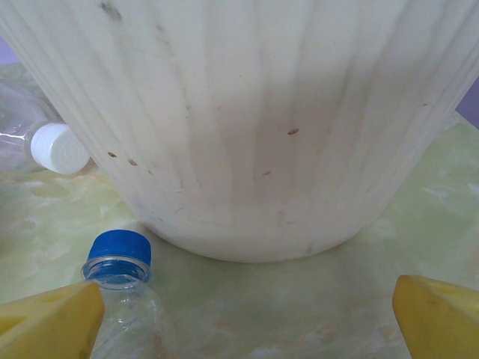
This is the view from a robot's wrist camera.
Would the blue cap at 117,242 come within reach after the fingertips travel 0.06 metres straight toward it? no
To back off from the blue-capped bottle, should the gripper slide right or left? right
